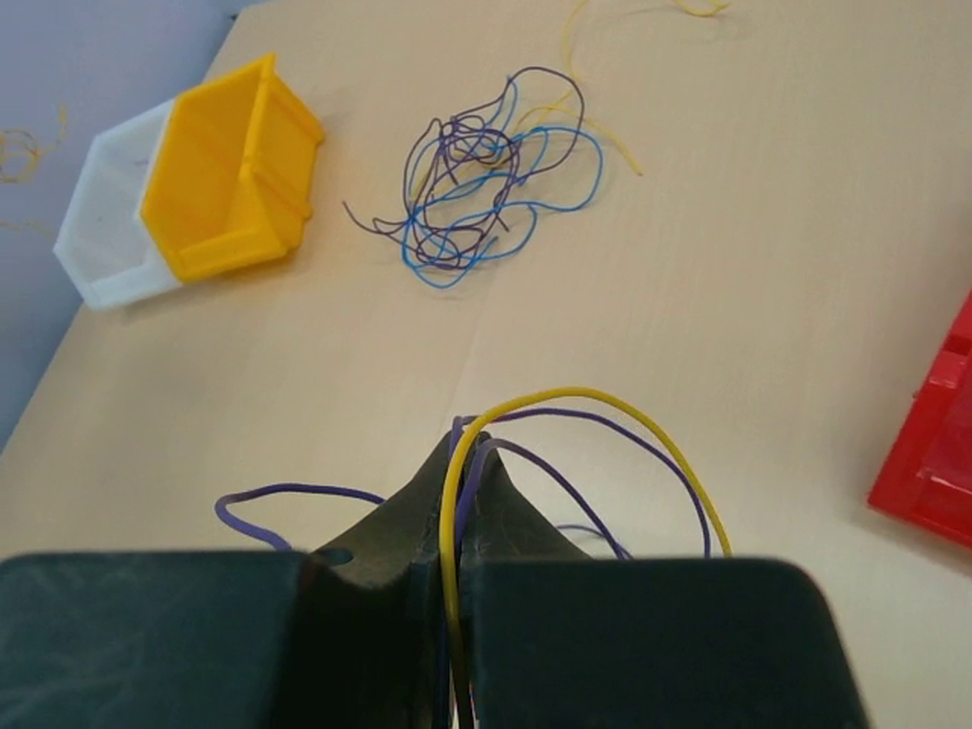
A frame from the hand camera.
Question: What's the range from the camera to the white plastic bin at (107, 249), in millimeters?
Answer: Around 583 mm.

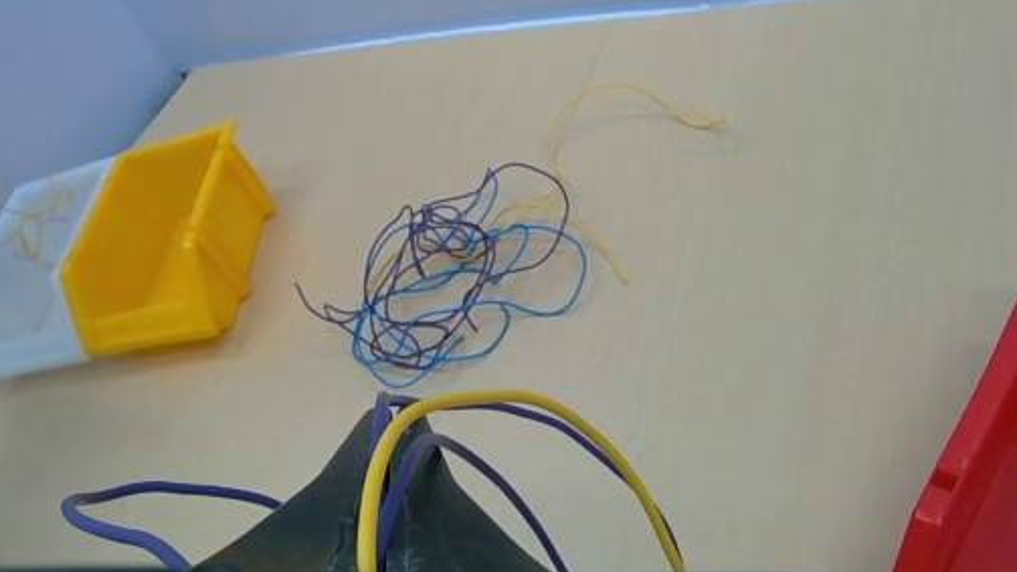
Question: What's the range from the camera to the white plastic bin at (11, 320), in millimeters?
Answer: Around 655 mm.

